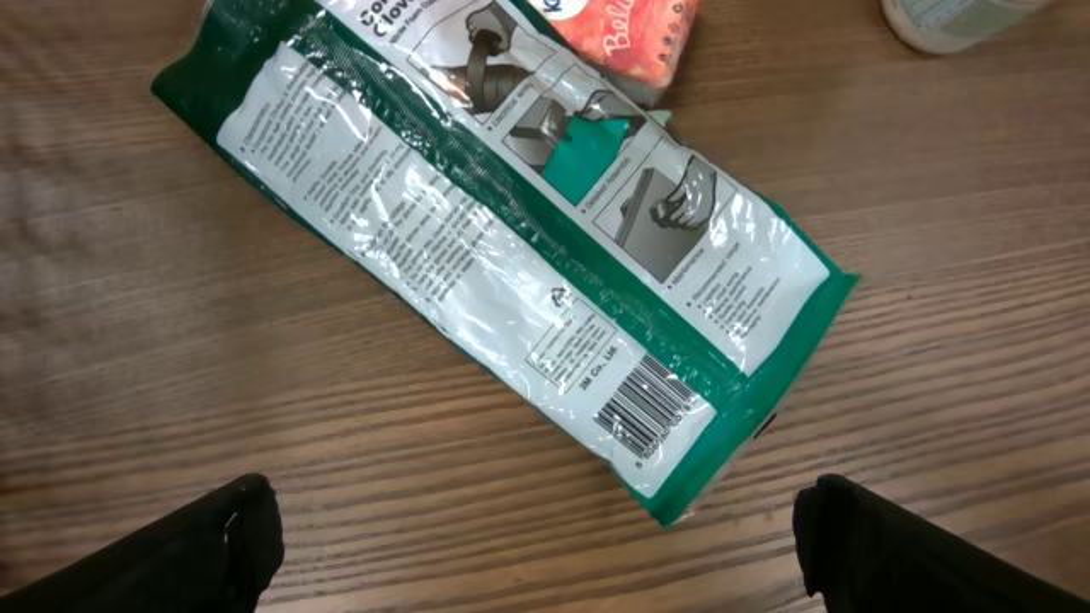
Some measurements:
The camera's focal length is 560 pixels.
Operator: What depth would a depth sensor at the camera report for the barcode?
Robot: 231 mm
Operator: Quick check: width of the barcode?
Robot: 34 mm
